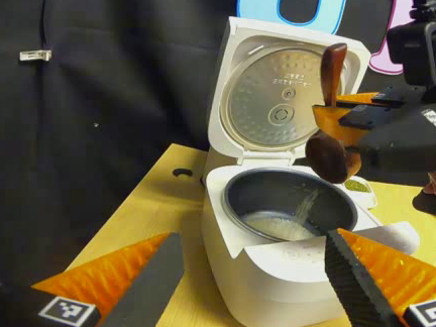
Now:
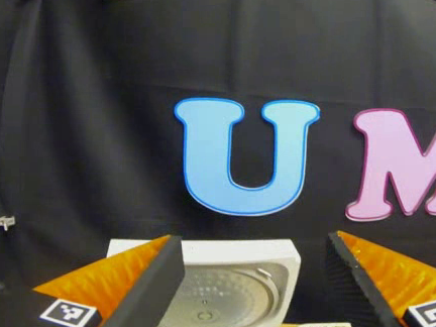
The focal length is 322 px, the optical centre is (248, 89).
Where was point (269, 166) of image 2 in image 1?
[314, 6]
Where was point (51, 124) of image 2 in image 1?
out of view
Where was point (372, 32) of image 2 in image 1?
out of view
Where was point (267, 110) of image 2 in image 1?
out of view
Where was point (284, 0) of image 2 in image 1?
out of view
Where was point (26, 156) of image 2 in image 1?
out of view
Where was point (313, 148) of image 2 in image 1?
out of view
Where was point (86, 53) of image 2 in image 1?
out of view
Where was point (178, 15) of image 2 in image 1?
out of view
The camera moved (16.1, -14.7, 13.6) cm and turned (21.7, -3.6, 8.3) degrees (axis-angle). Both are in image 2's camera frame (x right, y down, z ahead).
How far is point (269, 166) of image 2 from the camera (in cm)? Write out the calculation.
Match in image 1: (314, 6)
Lens distortion: too large to triangulate
Depth by eye: about 70.8 cm
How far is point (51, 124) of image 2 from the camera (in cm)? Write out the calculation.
Match in image 1: out of view, so can't triangulate
Depth by eye: about 72.6 cm
